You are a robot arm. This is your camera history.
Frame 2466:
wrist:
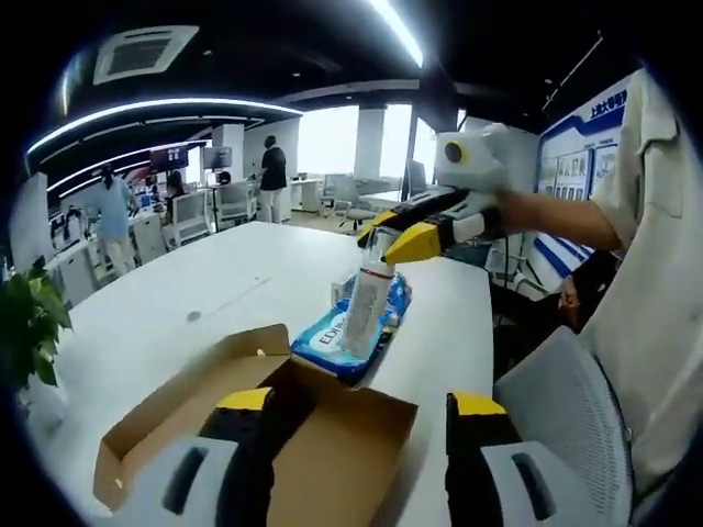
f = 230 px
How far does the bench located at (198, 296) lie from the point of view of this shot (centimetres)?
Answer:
48.7 cm
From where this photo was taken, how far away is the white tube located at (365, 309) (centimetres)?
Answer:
19.7 cm
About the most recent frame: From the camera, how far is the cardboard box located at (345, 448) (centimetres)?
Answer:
23.0 cm
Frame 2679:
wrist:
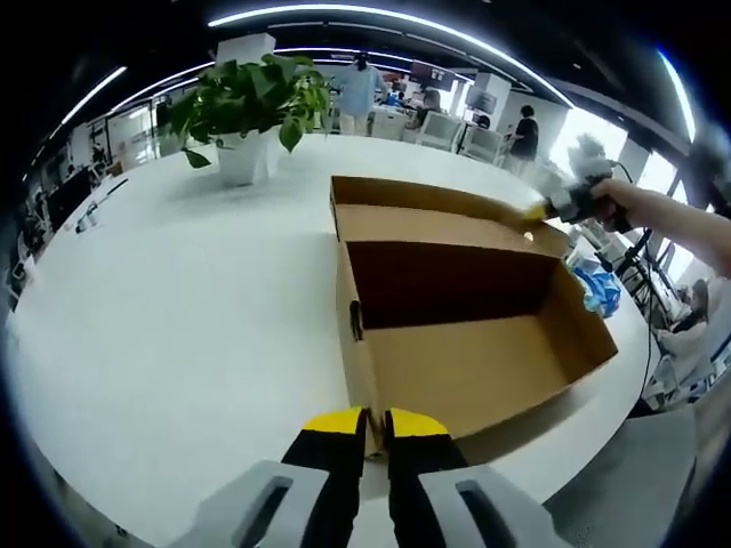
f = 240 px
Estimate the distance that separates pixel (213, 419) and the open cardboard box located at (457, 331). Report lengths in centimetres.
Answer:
25.8 cm
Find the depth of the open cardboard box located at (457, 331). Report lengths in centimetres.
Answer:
25.1 cm
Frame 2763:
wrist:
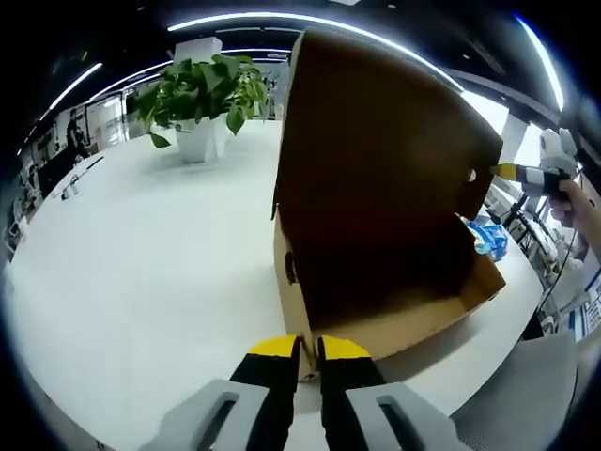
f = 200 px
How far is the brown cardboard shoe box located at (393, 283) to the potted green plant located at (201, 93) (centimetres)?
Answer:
49.9 cm
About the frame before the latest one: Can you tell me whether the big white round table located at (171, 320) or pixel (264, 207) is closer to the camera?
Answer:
the big white round table located at (171, 320)
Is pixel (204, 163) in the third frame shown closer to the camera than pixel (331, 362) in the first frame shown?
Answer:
no
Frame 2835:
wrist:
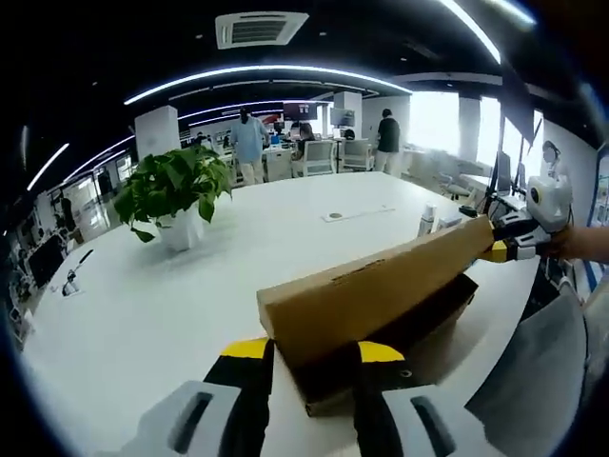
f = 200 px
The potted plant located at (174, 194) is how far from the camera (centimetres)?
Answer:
37.9 cm
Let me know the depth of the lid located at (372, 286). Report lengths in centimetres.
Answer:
11.6 cm
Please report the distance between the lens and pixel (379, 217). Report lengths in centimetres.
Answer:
63.6 cm
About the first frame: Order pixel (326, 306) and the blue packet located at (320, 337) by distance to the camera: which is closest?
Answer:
the blue packet located at (320, 337)
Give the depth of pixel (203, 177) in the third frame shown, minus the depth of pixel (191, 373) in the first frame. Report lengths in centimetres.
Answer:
12.8 cm
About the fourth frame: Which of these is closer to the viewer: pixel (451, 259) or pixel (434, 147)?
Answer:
pixel (451, 259)
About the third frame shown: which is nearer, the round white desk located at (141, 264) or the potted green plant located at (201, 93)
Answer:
the round white desk
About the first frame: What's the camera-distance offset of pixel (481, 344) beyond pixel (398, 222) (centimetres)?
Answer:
19.3 cm
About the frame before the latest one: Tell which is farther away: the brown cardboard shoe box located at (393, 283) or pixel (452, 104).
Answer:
the brown cardboard shoe box located at (393, 283)
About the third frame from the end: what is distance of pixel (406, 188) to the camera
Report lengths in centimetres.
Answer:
30.8 cm
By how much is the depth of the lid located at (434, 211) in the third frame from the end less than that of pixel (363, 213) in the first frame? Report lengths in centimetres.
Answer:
256.1 cm
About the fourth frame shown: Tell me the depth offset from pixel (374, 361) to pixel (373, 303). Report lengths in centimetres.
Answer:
3.6 cm
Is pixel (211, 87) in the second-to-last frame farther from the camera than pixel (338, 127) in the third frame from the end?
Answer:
no
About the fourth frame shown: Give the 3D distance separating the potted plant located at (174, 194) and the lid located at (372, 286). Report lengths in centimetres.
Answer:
47.4 cm
